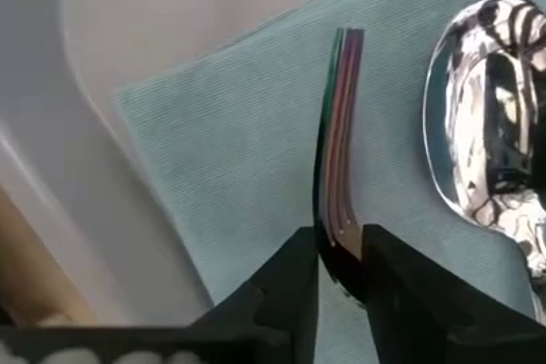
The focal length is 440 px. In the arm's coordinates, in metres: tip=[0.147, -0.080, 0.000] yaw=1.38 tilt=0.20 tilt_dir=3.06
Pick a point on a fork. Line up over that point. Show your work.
Fork: at (338, 232)
Going straight down, the gripper lands at: (344, 245)
Gap right in the image ≈ -0.002 m
Gap up in the image ≈ 0.005 m
Image right, in the arm's axes = (cos(yaw), sin(yaw)) = (cos(1.38), sin(1.38)) = (0.190, 0.982)
Image up, in the arm's axes = (-sin(yaw), cos(yaw)) = (-0.982, 0.190)
Move = gap right × image right + gap up × image up = -0.002 × (0.190, 0.982) + 0.005 × (-0.982, 0.190) = (-0.005, -0.001) m
New position = tip + move = (0.147, -0.080) + (-0.005, -0.001) = (0.142, -0.081) m
Length of the move = √((-0.005)² + (-0.001)²) = 0.005 m
Lined up already (within 0.02 m)? 0.005 < 0.02, so yes
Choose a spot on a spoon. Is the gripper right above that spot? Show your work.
Spoon: at (507, 112)
Going straight down, the gripper lands at: (344, 245)
Gap right in the image ≈ 0.037 m
Gap up in the image ≈ 0.033 m
Image right, in the arm's axes = (cos(yaw), sin(yaw)) = (cos(1.38), sin(1.38)) = (0.190, 0.982)
Image up, in the arm's axes = (-sin(yaw), cos(yaw)) = (-0.982, 0.190)
Move = gap right × image right + gap up × image up = 0.037 × (0.190, 0.982) + 0.033 × (-0.982, 0.190) = (-0.025, 0.043) m
New position = tip + move = (0.147, -0.080) + (-0.025, 0.043) = (0.122, -0.037) m
Length of the move = √((-0.025)² + 0.043²) = 0.050 m
Lined up (within 0.02 m)? 0.050 ≥ 0.02, so no
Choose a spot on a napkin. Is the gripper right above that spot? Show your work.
Napkin: at (262, 165)
Going straight down, the gripper lands at: (344, 245)
Gap right in the image ≈ -0.022 m
Gap up in the image ≈ 0.018 m
Image right, in the arm's axes = (cos(yaw), sin(yaw)) = (cos(1.38), sin(1.38)) = (0.190, 0.982)
Image up, in the arm's axes = (-sin(yaw), cos(yaw)) = (-0.982, 0.190)
Move = gap right × image right + gap up × image up = -0.022 × (0.190, 0.982) + 0.018 × (-0.982, 0.190) = (-0.022, -0.018) m
New position = tip + move = (0.147, -0.080) + (-0.022, -0.018) = (0.125, -0.098) m
Length of the move = √((-0.022)² + (-0.018)²) = 0.028 m
Lined up (within 0.02 m)? 0.028 ≥ 0.02, so no
